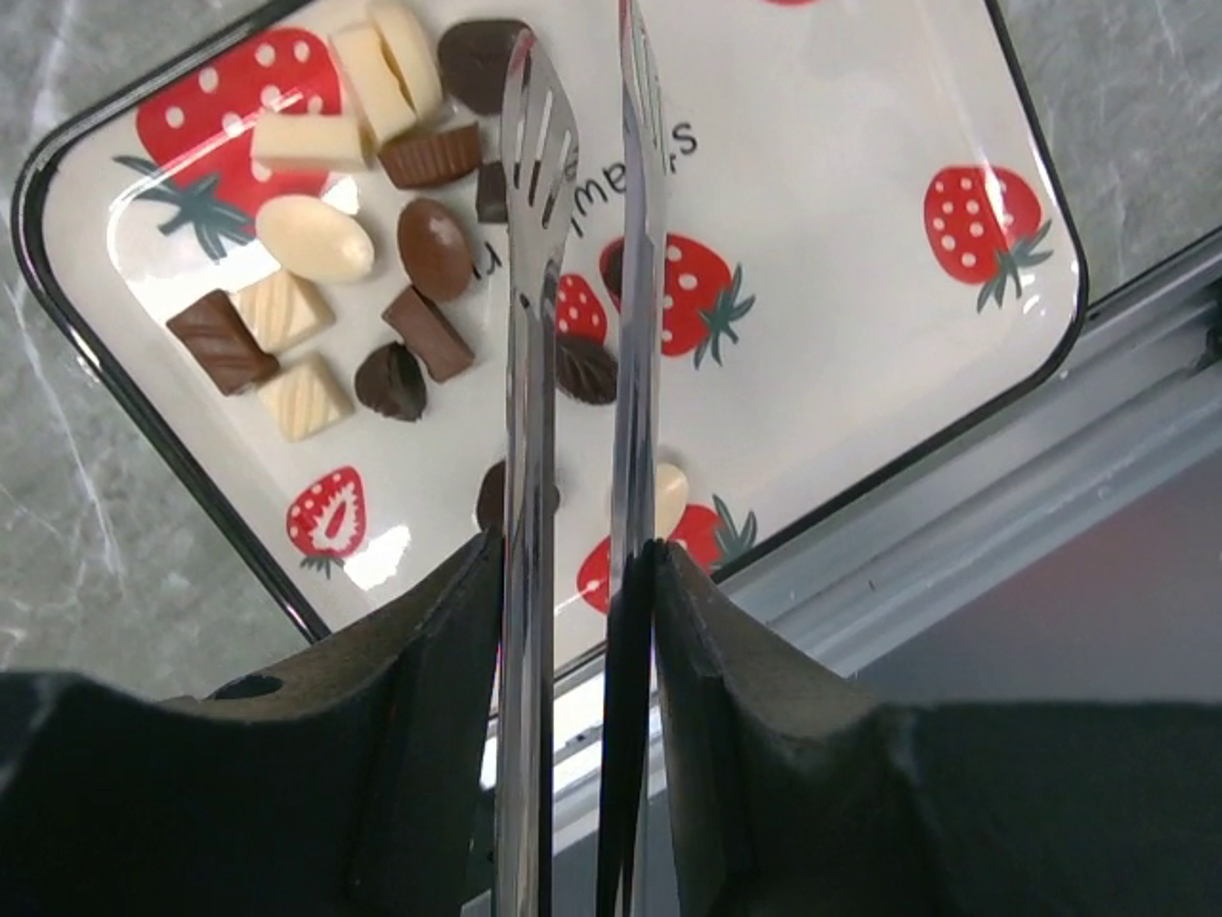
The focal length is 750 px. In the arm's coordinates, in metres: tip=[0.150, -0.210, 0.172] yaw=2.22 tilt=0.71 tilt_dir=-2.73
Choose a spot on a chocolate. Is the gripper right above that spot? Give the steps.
Chocolate: at (210, 325)
Where the gripper would land: (521, 429)
Error right in the image ≈ -0.110 m
Error up in the image ≈ 0.042 m
Image right, in the arm's axes = (cos(yaw), sin(yaw)) = (cos(2.22), sin(2.22)) = (-0.605, 0.797)
Image up, in the arm's axes = (-sin(yaw), cos(yaw)) = (-0.797, -0.605)
Move = error right · image right + error up · image up = -0.110 · (-0.605, 0.797) + 0.042 · (-0.797, -0.605) = (0.033, -0.113) m
New position = tip + move = (0.150, -0.210) + (0.033, -0.113) = (0.183, -0.323) m
Distance to move = √(0.033² + (-0.113)²) = 0.118 m
Lined up (within 0.02 m)? 0.118 ≥ 0.02, so no
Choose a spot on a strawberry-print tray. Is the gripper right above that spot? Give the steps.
Strawberry-print tray: at (875, 276)
Where the gripper would land: (521, 429)
Error right in the image ≈ 0.148 m
Error up in the image ≈ 0.063 m
Image right, in the arm's axes = (cos(yaw), sin(yaw)) = (cos(2.22), sin(2.22)) = (-0.605, 0.797)
Image up, in the arm's axes = (-sin(yaw), cos(yaw)) = (-0.797, -0.605)
Move = error right · image right + error up · image up = 0.148 · (-0.605, 0.797) + 0.063 · (-0.797, -0.605) = (-0.140, 0.080) m
New position = tip + move = (0.150, -0.210) + (-0.140, 0.080) = (0.010, -0.130) m
Distance to move = √((-0.140)² + 0.080²) = 0.161 m
Lined up (within 0.02 m)? 0.161 ≥ 0.02, so no
